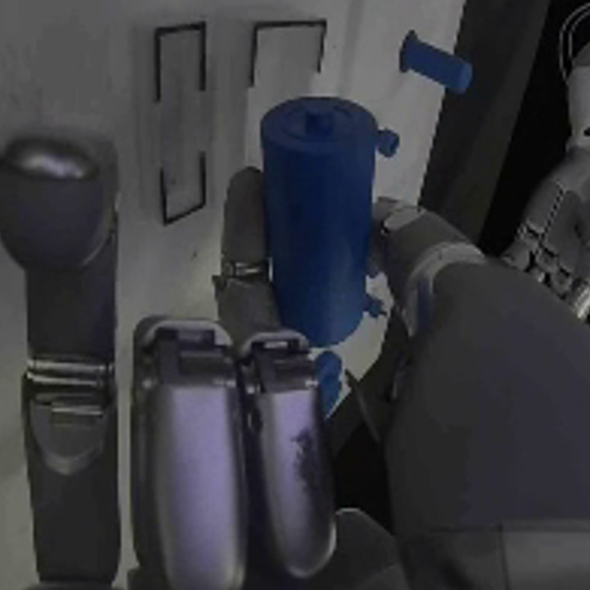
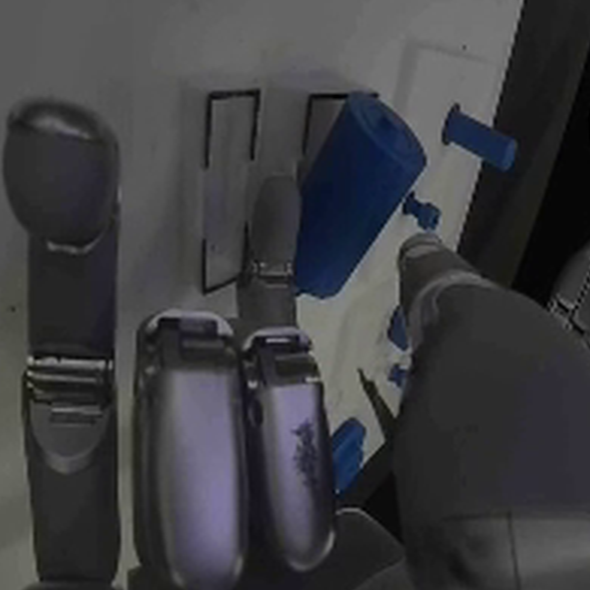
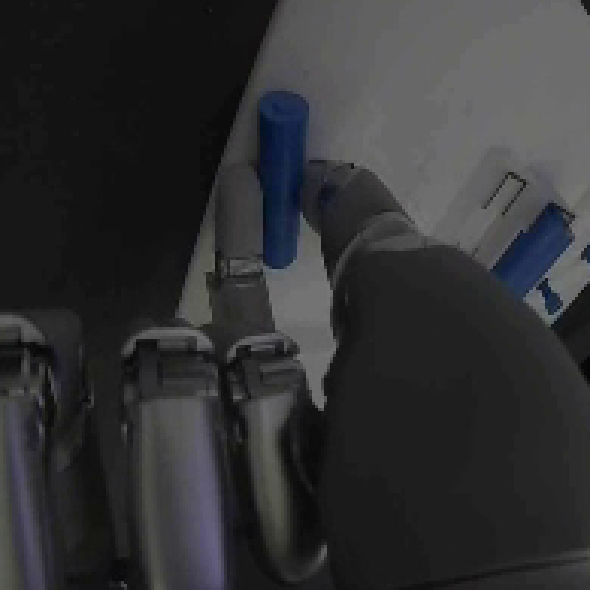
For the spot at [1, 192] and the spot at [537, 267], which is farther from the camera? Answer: The spot at [537, 267] is the more distant one.
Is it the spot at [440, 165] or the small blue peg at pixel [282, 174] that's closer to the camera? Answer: The small blue peg at pixel [282, 174] is nearer the lens.
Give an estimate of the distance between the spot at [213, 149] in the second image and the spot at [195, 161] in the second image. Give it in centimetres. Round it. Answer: approx 1 cm
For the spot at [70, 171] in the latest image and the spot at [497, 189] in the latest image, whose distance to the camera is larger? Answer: The more distant is the spot at [497, 189] in the latest image.
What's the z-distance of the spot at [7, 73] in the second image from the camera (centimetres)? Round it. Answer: That's 8 cm.
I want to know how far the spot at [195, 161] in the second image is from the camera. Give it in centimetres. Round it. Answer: It's 13 cm away.
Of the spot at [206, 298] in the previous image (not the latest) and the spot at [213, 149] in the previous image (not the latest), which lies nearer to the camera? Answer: The spot at [213, 149] in the previous image (not the latest), by the look of it.
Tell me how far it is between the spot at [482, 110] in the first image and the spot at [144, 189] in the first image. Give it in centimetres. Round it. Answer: Roughly 42 cm.
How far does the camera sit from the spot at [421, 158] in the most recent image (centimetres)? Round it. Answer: Looks like 16 cm.
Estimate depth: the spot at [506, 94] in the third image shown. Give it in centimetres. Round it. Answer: Roughly 15 cm.
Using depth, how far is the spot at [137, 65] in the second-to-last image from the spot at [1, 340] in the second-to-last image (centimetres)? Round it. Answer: 7 cm
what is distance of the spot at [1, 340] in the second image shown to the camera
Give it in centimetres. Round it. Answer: Close to 10 cm.
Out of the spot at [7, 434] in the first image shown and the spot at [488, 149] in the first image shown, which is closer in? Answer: Pretty sure it's the spot at [7, 434] in the first image shown.
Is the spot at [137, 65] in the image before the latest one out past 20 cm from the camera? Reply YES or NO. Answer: NO.
